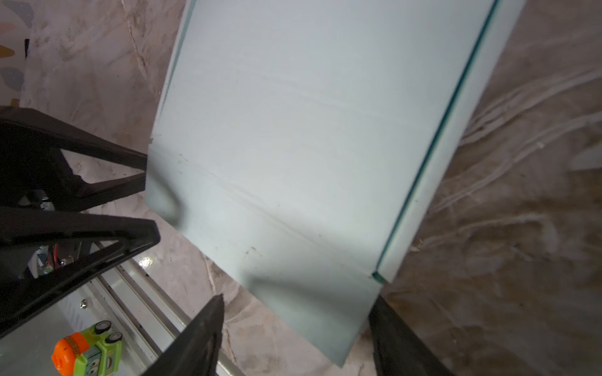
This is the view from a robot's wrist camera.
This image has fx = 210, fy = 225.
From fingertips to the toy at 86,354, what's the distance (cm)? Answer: 22.6 centimetres
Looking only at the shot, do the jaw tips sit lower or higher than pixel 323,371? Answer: higher
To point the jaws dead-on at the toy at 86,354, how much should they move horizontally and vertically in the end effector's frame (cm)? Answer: 18.4 centimetres to the left / 12.2 centimetres down
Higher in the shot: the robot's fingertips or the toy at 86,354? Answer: the robot's fingertips
